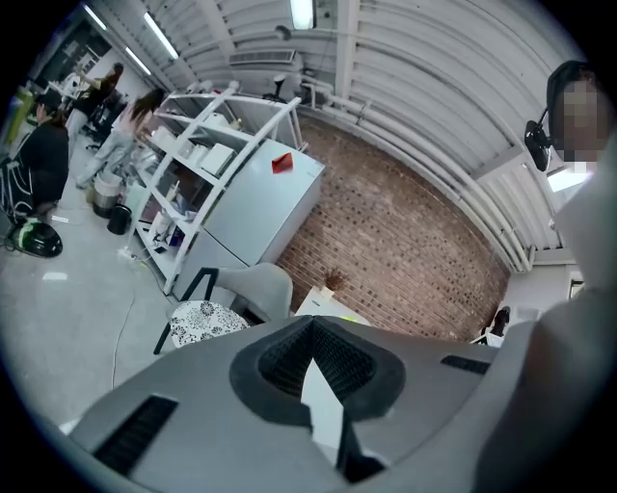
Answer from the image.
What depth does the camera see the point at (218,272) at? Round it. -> 73 cm.
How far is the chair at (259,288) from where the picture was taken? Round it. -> 84 cm.
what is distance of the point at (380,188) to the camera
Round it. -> 153 cm.
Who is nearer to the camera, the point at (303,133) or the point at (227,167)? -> The point at (227,167).
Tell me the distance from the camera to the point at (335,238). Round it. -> 151 cm.
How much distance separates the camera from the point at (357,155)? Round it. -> 159 cm.
